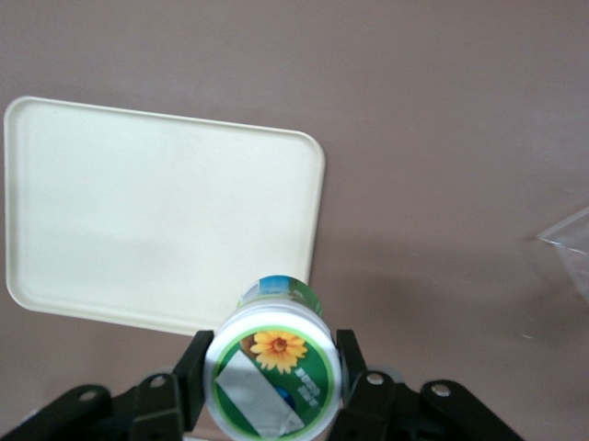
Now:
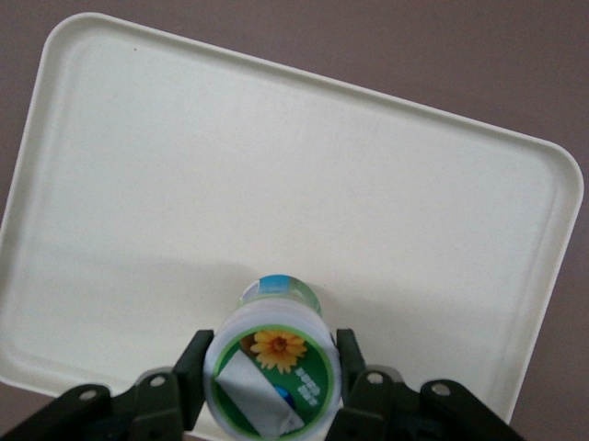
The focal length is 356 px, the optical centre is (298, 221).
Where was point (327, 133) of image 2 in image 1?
[173, 145]
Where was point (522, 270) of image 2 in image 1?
[303, 210]
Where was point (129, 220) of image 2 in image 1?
[75, 212]
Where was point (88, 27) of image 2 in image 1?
[27, 104]
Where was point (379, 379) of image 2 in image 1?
on the gripper
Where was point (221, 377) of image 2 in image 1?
moved
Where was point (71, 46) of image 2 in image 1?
[20, 116]
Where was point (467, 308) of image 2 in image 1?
[274, 236]
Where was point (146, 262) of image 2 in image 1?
[89, 234]
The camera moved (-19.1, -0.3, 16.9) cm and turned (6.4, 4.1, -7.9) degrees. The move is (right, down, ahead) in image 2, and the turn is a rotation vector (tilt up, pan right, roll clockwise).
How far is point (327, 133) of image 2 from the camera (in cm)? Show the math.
In image 1: (173, 145)
Lens distortion: small
With the camera's turn undone = (173, 145) rotated by (-6.4, -4.1, 7.9) degrees = (156, 166)
Parallax in x = 156 - 327 = -171 px
Pixels from centre = 156 - 298 = -142 px
Depth = (focal length × move right - pixels from centre × move ahead) / parallax = (356 × (-19.1) - (-142) × 16.9) / (-171) = (-6799.6 - (-2399.8)) / (-171) = -4399.8 / (-171) = 25.7 cm
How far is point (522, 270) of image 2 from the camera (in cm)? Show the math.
In image 1: (303, 210)
Lens distortion: small
With the camera's turn undone = (303, 210) rotated by (-6.4, -4.1, 7.9) degrees = (276, 249)
Parallax in x = 276 - 522 = -246 px
Pixels from centre = 276 - 298 = -22 px
Depth = (focal length × move right - pixels from centre × move ahead) / parallax = (356 × (-19.1) - (-22) × 16.9) / (-246) = (-6799.6 - (-371.8)) / (-246) = -6427.8 / (-246) = 26.1 cm
